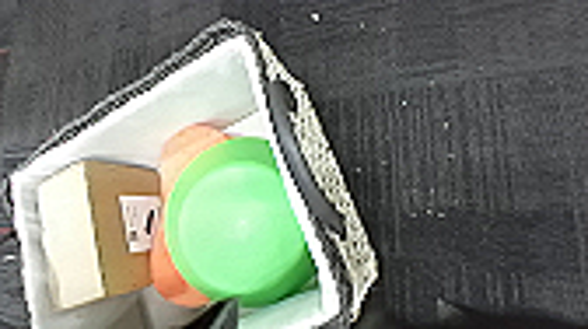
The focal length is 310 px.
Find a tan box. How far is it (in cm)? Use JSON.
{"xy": [99, 271], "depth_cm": 35.1}
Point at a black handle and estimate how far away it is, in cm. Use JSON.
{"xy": [281, 103], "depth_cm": 23.8}
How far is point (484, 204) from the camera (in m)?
0.34
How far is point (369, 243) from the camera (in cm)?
38.4
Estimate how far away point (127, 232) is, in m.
0.40
